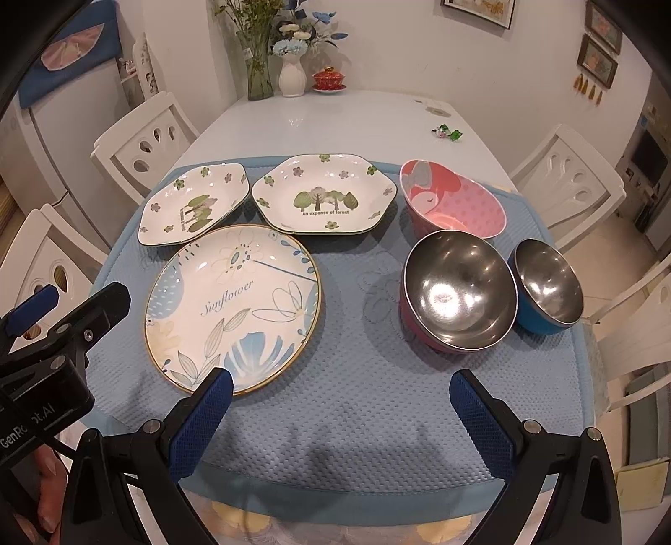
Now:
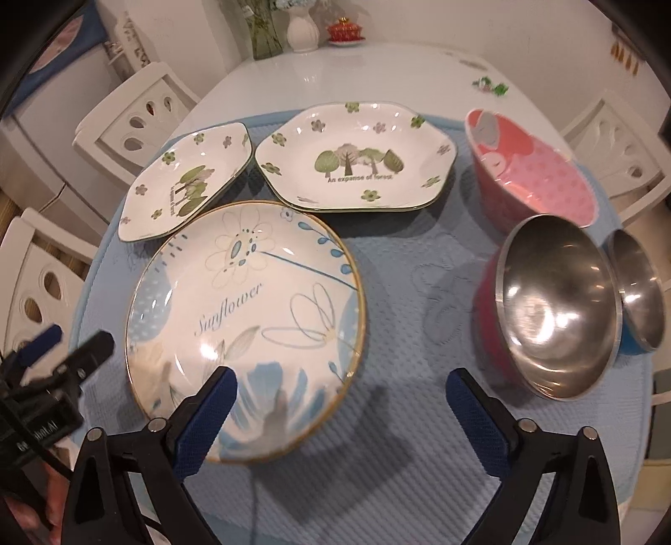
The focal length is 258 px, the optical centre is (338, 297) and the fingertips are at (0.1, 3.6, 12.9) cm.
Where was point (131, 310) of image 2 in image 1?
[151, 295]
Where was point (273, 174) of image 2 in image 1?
[264, 206]
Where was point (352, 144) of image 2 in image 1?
[322, 187]
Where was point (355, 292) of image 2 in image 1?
[316, 283]
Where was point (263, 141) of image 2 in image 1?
[257, 181]
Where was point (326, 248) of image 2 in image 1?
[298, 258]
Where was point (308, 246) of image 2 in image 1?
[287, 257]
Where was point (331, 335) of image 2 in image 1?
[299, 312]
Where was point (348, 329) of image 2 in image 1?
[310, 306]
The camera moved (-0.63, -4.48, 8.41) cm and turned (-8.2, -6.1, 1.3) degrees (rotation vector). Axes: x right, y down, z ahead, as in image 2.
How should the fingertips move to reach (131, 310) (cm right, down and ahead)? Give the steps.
Match in image 1: (151, 295)
Lens distortion: too large to triangulate
Depth by eye ≈ 16.8 cm
Right of the camera ≈ -17.6 cm
Down from the camera ≈ 1.1 cm
From the fingertips = (right, down, depth) − fingertips = (-17.6, 1.1, 16.8) − (0.1, 3.6, 12.9) = (-17.7, -2.5, 3.9) cm
Between the fingers? no
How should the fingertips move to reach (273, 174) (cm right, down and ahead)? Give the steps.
Match in image 1: (264, 206)
Lens distortion: too large to triangulate
Depth by eye ≈ 20.7 cm
Right of the camera ≈ -5.8 cm
Down from the camera ≈ -11.0 cm
From the fingertips = (right, down, depth) − fingertips = (-5.8, -11.0, 20.7) − (0.1, 3.6, 12.9) = (-5.9, -14.6, 7.8) cm
Between the fingers? no
